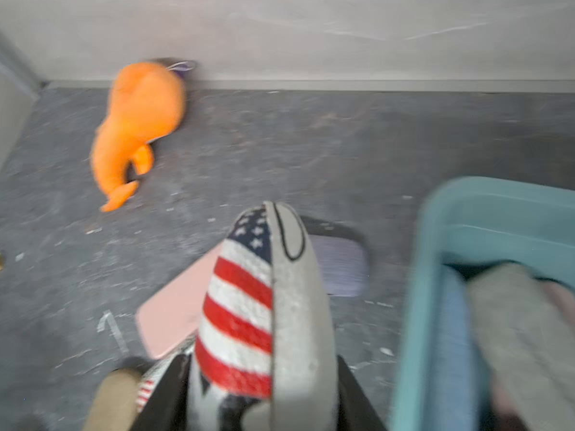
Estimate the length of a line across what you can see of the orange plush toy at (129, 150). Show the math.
Actual span ≈ 22.7 cm
Edges: (109, 210), (159, 64)
Apparent span = sqrt((159 - 109)^2 + (210 - 64)^2) = 154 px
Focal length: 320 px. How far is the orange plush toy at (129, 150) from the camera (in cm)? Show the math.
Depth = focal length * actual span / apparent span = 320 * 22.7 / 154 = 47.2 cm
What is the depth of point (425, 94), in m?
0.48
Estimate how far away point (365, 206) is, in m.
0.43
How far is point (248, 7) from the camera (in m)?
0.46
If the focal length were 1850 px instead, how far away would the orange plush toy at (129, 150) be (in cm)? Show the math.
Depth = focal length * actual span / apparent span = 1850 * 22.7 / 154 = 272.7 cm
